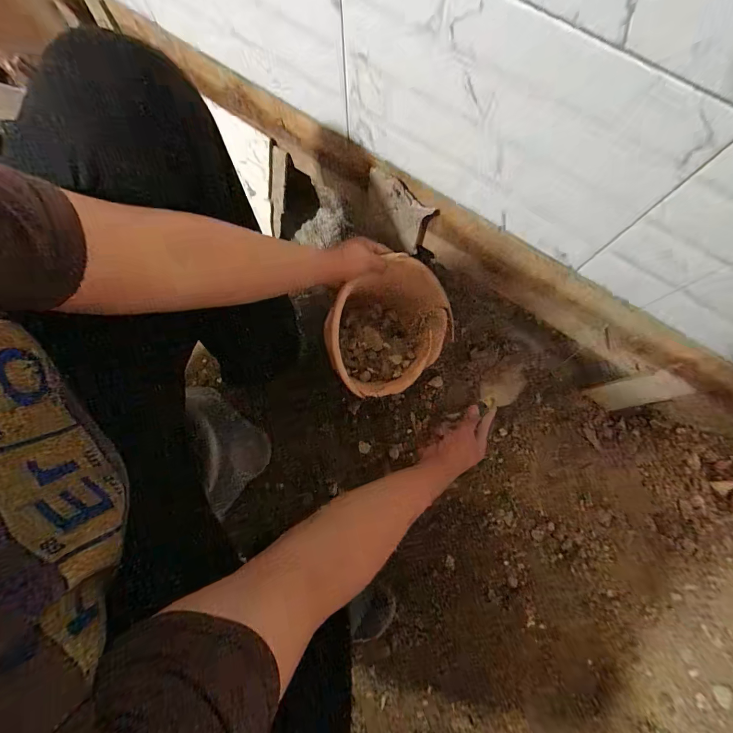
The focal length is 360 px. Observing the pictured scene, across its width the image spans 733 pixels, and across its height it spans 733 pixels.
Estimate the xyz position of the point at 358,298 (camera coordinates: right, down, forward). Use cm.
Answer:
(-1.8, -14.9, 78.3)

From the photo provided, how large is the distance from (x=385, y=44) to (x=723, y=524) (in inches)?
39.56

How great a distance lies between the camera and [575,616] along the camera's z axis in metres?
0.685

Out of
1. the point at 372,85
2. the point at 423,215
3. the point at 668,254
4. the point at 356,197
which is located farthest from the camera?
the point at 356,197

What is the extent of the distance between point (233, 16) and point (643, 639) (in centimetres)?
124.5

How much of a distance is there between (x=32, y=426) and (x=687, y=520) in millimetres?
1028

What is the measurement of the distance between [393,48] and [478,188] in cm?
19.0

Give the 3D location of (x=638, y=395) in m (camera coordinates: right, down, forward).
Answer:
(0.501, 0.053, 0.663)

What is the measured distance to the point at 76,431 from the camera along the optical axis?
0.303 metres

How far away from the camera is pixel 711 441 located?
0.720m

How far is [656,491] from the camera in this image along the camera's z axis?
2.395ft

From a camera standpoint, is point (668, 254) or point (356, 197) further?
point (356, 197)

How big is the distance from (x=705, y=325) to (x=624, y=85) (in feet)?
1.099

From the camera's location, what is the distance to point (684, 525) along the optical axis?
718mm

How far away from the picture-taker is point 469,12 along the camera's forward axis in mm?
330

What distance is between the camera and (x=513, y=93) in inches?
14.35

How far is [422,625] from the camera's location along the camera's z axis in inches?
26.35

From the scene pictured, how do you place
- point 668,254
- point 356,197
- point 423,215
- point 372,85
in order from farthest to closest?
point 356,197 > point 423,215 > point 372,85 > point 668,254

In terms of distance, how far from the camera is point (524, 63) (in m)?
0.338

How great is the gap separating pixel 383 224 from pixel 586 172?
1.125 feet

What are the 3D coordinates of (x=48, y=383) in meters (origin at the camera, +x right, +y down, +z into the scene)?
(-0.255, 0.013, 0.288)

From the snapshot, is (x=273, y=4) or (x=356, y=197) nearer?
(x=273, y=4)
